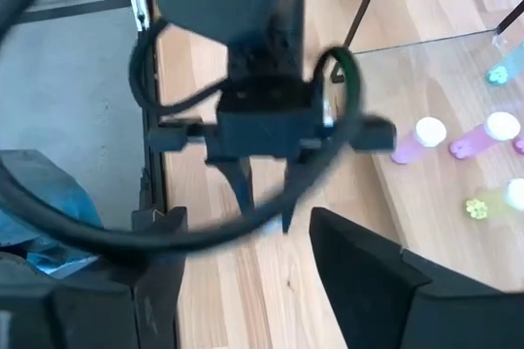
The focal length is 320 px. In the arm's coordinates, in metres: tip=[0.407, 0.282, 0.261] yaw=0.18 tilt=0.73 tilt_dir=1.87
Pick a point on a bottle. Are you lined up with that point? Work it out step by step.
Bottle: pixel (486, 204)
Where the gripper would land if lowered vertically: (255, 277)
Offset right in the image ≈ 0.241 m
Offset up in the image ≈ 0.069 m
Image right, in the arm's axes = (cos(yaw), sin(yaw)) = (cos(0.18), sin(0.18)) = (0.984, 0.179)
Image up, in the arm's axes = (-sin(yaw), cos(yaw)) = (-0.179, 0.984)
Move = offset right × image right + offset up × image up = 0.241 × (0.984, 0.179) + 0.069 × (-0.179, 0.984) = (0.225, 0.111) m
Target = tip + move = (0.407, 0.282) + (0.225, 0.111) = (0.632, 0.393) m
Length of the move = √(0.225² + 0.111²) = 0.251 m
Lined up (within 0.02 m)? 0.251 ≥ 0.02, so no
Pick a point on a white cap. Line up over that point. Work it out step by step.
White cap: pixel (504, 127)
Where the gripper would land if lowered vertically: (255, 277)
Offset right in the image ≈ 0.232 m
Offset up in the image ≈ 0.123 m
Image right, in the arm's axes = (cos(yaw), sin(yaw)) = (cos(0.18), sin(0.18)) = (0.984, 0.179)
Image up, in the arm's axes = (-sin(yaw), cos(yaw)) = (-0.179, 0.984)
Move = offset right × image right + offset up × image up = 0.232 × (0.984, 0.179) + 0.123 × (-0.179, 0.984) = (0.206, 0.163) m
Target = tip + move = (0.407, 0.282) + (0.206, 0.163) = (0.613, 0.445) m
Length of the move = √(0.206² + 0.163²) = 0.263 m
Already lined up (within 0.02 m)? 0.263 ≥ 0.02, so no
